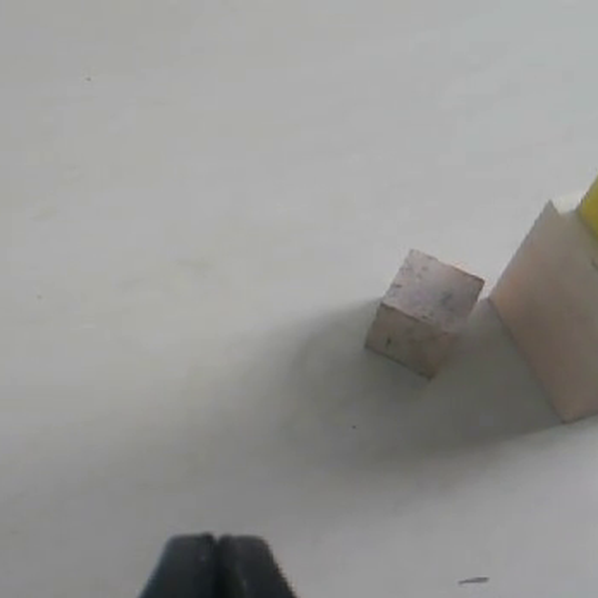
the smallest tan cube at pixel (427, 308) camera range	16 inches
